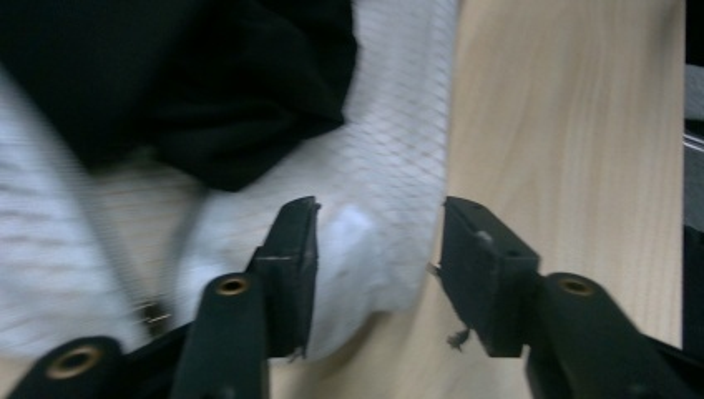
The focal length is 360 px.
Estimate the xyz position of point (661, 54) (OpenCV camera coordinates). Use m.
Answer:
(0.170, -0.080, 0.197)

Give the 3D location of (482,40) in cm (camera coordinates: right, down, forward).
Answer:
(7.0, -8.5, 19.2)

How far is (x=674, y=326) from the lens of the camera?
5.04 inches

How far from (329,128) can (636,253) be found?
0.13m

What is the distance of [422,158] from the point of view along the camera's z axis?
14.7cm

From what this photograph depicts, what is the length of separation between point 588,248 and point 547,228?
0.02m

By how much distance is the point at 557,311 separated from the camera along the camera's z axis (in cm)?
6.1

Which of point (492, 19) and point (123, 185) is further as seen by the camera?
point (492, 19)

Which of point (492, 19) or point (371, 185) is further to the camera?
point (492, 19)

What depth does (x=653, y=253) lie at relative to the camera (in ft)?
0.46

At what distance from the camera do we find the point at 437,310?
12.3cm

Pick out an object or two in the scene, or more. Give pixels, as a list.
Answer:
- white mesh laundry bag (389, 208)

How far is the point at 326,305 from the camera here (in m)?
0.12

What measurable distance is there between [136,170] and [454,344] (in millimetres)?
134

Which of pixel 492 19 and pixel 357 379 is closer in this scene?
pixel 357 379

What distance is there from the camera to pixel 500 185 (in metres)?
0.15

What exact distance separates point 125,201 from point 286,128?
67 millimetres

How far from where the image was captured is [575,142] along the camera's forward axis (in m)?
0.16
